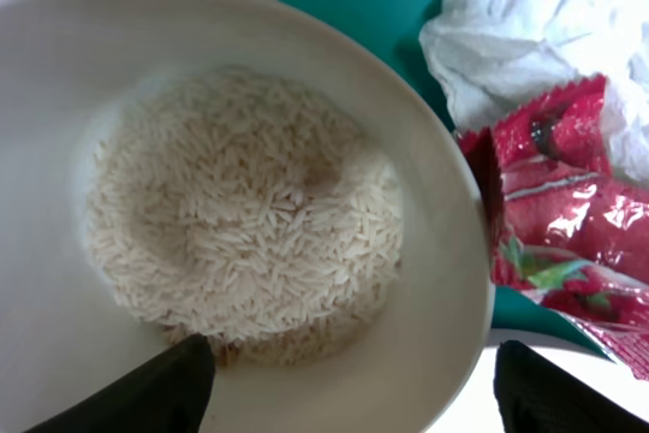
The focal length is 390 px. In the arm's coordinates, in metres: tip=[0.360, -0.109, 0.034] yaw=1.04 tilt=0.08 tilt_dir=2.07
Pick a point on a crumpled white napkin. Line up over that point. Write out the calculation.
Crumpled white napkin: pixel (593, 67)
Spot straight below the gripper: (349, 318)
Offset right in the picture ≈ 0.050 m
Offset up in the picture ≈ 0.065 m
Picture right, in the arm's axes = (cos(yaw), sin(yaw)) = (cos(1.04), sin(1.04)) = (0.506, 0.862)
Picture up, in the arm's axes = (-sin(yaw), cos(yaw)) = (-0.862, 0.506)
Move = offset right × picture right + offset up × picture up = 0.050 × (0.506, 0.862) + 0.065 × (-0.862, 0.506) = (-0.031, 0.076) m
New position = tip + move = (0.360, -0.109) + (-0.031, 0.076) = (0.329, -0.033) m
Length of the move = √((-0.031)² + 0.076²) = 0.082 m
Lined up already (within 0.02 m)? 0.082 ≥ 0.02, so no
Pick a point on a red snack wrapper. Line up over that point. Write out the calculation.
Red snack wrapper: pixel (595, 241)
Spot straight below the gripper: (349, 318)
Offset right in the picture ≈ 0.047 m
Offset up in the picture ≈ 0.034 m
Picture right, in the arm's axes = (cos(yaw), sin(yaw)) = (cos(1.04), sin(1.04)) = (0.506, 0.862)
Picture up, in the arm's axes = (-sin(yaw), cos(yaw)) = (-0.862, 0.506)
Move = offset right × picture right + offset up × picture up = 0.047 × (0.506, 0.862) + 0.034 × (-0.862, 0.506) = (-0.006, 0.058) m
New position = tip + move = (0.360, -0.109) + (-0.006, 0.058) = (0.354, -0.051) m
Length of the move = √((-0.006)² + 0.058²) = 0.058 m
Lined up already (within 0.02 m)? 0.058 ≥ 0.02, so no
